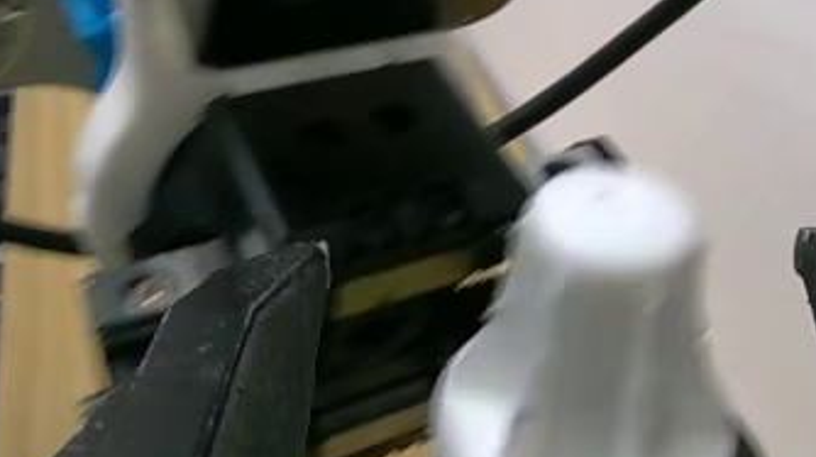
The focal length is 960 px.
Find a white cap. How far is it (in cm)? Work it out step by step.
Pixel: (580, 428)
Edges: (433, 416), (724, 416)
Apparent size = 724 - 433 = 291 px
Real size ≈ 2.9 cm
Distance from the camera = focal length * real size / apparent size = 960 * 2.9 / 291 = 9.6 cm
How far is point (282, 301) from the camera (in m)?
0.096
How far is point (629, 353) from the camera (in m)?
0.084
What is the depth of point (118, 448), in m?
0.067
